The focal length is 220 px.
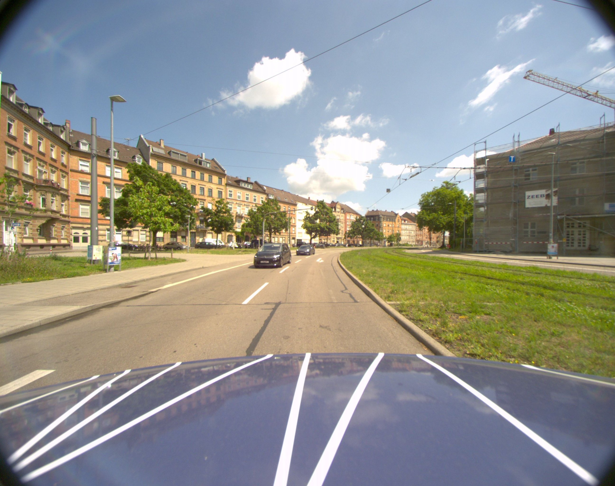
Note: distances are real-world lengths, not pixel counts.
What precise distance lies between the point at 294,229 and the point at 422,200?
39940mm

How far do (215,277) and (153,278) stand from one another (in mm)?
2664

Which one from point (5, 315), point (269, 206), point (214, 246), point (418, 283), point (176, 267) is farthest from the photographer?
point (269, 206)

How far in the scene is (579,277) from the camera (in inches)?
368

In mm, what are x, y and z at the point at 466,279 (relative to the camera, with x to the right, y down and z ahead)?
(6761, 1445, 9241)

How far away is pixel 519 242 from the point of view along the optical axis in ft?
88.1

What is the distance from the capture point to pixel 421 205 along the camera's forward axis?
190ft

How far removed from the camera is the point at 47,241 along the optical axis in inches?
1125

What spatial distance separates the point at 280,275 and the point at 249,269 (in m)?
3.38

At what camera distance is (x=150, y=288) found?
28.3 ft

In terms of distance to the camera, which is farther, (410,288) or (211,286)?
(211,286)

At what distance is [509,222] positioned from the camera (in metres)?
27.4

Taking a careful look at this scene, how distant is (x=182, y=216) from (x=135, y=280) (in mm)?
22654

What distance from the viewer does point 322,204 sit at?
57.5 meters

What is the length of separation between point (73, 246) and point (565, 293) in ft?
172

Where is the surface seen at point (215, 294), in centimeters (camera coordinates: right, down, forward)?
(-316, 165, 729)

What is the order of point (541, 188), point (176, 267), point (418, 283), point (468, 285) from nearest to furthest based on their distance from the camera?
point (468, 285), point (418, 283), point (176, 267), point (541, 188)

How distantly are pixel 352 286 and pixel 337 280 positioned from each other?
4.42 feet

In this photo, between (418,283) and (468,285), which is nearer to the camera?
(468,285)

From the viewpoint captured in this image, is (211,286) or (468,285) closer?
(468,285)

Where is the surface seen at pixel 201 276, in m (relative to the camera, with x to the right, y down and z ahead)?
(-5.61, 1.64, 11.28)

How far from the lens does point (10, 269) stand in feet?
26.8

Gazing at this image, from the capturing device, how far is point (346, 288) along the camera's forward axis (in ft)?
26.0
